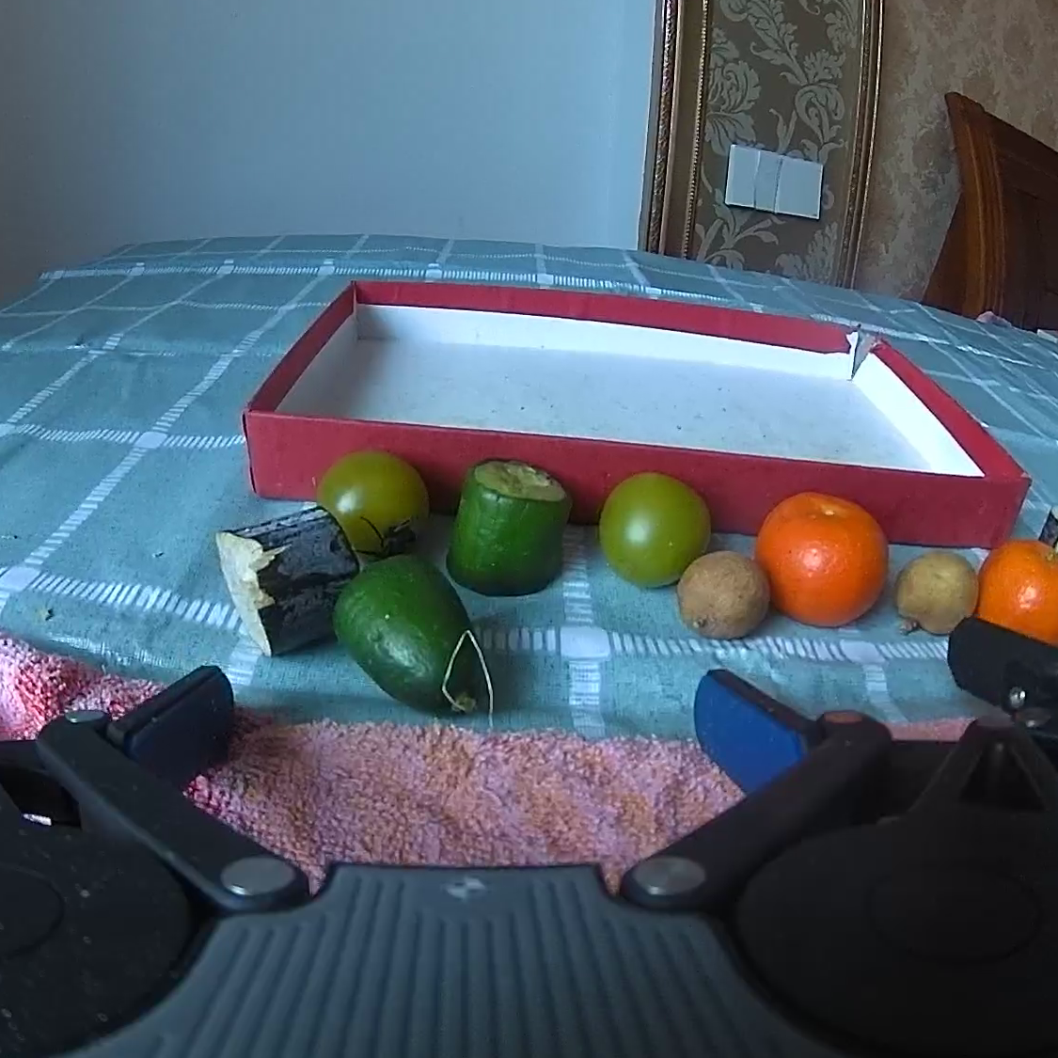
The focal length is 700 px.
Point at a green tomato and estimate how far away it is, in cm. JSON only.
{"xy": [655, 522], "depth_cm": 19.7}
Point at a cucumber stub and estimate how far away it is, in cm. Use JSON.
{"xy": [513, 509], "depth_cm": 19.6}
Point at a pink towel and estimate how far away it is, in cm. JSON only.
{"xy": [325, 794], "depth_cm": 12.3}
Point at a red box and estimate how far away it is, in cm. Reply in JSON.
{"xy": [597, 390], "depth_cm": 33.6}
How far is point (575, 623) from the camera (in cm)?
19.3
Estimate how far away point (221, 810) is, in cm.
12.0
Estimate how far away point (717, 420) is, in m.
0.316
